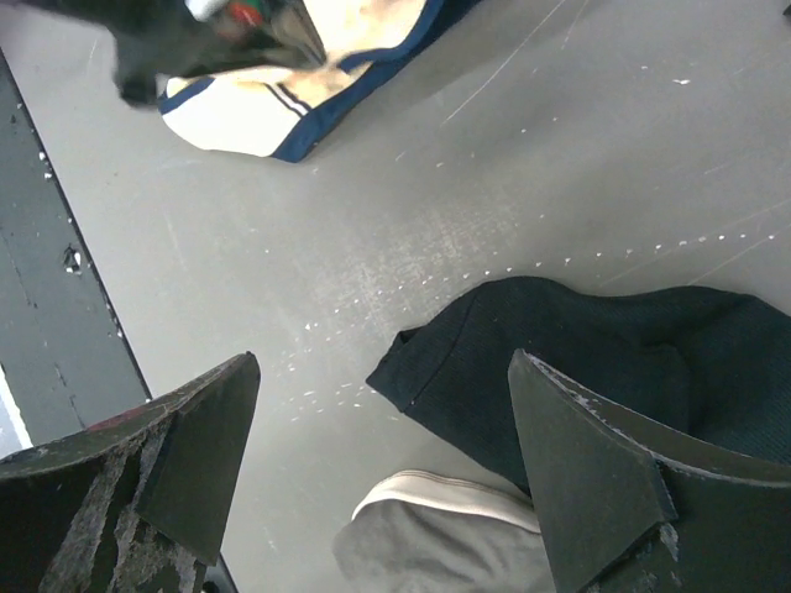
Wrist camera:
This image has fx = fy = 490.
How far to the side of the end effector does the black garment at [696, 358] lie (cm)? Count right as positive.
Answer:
13.9
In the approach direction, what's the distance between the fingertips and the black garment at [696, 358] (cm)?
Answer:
3.7
